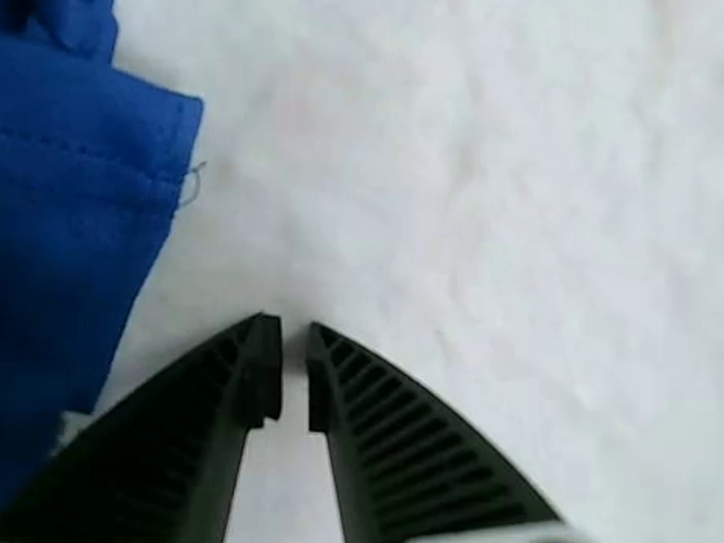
**please estimate depth for the spot at x=532, y=531
[m] No need to be exact.**
0.08 m.

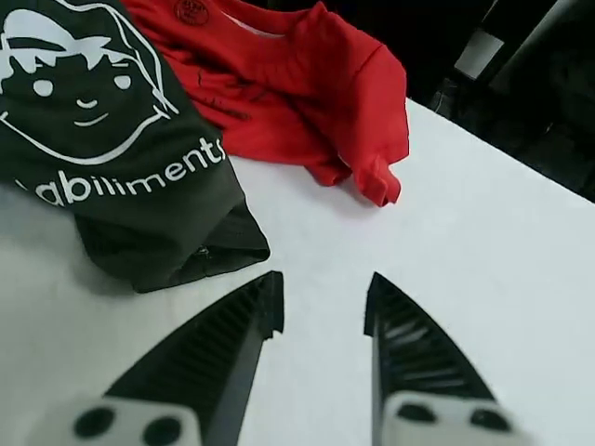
**please estimate depth for the spot at x=229, y=172
[m] No need to be exact.**
0.26 m.

